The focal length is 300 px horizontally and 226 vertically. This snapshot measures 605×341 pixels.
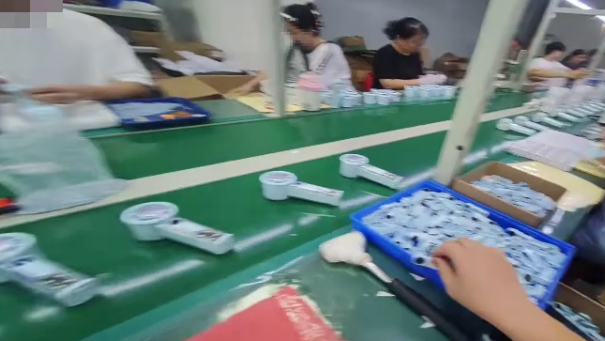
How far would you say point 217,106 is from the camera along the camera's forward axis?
1.211 meters

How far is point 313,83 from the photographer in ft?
4.002

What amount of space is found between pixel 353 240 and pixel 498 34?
19.25 inches

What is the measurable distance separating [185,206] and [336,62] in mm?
1427

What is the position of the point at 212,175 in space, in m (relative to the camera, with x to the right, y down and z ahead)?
(-0.174, 0.013, 0.720)

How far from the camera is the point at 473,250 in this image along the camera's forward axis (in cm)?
31.9

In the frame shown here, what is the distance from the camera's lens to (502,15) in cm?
37.1

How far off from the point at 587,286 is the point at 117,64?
74.53 inches

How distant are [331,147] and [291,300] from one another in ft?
1.648

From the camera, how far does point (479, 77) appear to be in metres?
0.441

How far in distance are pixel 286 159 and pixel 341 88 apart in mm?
684

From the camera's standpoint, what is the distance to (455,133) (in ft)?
1.685

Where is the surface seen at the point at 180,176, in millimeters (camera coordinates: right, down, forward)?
(-229, 14, 712)

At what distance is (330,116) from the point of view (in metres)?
1.281

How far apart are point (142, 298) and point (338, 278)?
243mm

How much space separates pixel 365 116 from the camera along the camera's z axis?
1.424 metres

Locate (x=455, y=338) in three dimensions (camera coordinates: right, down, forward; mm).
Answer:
(182, 275, 332)

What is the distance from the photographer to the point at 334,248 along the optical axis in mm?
465
